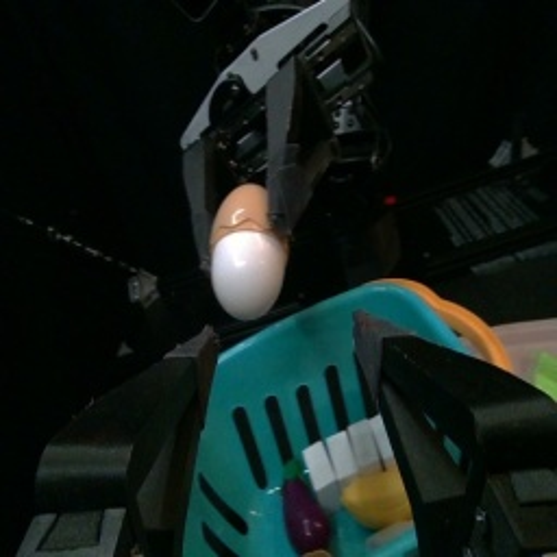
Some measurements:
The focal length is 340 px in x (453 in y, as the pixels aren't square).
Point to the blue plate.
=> can't see any blue plate
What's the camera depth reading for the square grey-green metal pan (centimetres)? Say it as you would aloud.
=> not in this picture
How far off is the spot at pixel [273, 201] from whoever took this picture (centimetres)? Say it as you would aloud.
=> eighteen centimetres
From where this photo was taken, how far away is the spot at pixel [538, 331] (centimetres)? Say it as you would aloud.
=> thirty-nine centimetres
